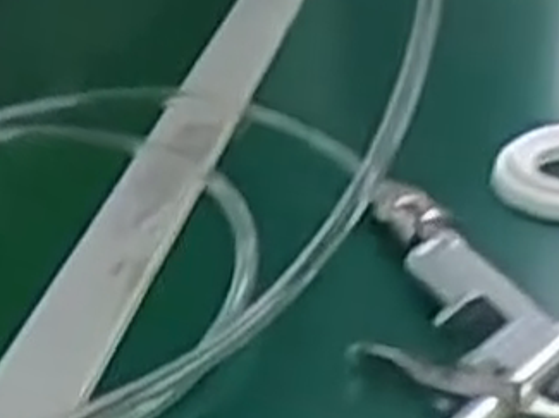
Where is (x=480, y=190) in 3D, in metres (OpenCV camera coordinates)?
(0.130, -0.012, 0.839)

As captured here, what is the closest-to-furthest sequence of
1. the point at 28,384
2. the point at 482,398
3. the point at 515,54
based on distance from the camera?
1. the point at 482,398
2. the point at 28,384
3. the point at 515,54

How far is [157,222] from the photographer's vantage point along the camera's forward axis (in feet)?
1.885

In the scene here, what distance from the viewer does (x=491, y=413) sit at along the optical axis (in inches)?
16.99

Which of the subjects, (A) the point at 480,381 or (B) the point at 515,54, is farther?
(B) the point at 515,54

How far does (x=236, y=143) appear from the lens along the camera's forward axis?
63.5 cm

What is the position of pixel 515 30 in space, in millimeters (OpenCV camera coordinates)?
(145, -110, 796)

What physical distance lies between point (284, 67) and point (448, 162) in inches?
5.18

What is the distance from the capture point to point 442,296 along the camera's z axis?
0.492 m

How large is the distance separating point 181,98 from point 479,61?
227 mm

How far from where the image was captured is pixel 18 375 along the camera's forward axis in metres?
0.513

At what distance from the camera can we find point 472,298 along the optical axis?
1.580 feet

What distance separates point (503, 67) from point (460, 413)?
1.318 feet

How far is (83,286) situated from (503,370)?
18.9 centimetres

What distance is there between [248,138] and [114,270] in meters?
0.121

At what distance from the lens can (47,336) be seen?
0.525 metres

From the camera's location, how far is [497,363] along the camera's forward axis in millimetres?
447

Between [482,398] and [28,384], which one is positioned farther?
[28,384]

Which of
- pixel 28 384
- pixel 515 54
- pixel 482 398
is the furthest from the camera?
pixel 515 54

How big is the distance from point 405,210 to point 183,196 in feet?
0.339

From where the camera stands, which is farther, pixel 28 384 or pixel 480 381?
pixel 28 384

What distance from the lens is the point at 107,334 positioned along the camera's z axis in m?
0.525

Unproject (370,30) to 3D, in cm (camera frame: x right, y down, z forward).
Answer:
(6.0, -11.9, 85.5)
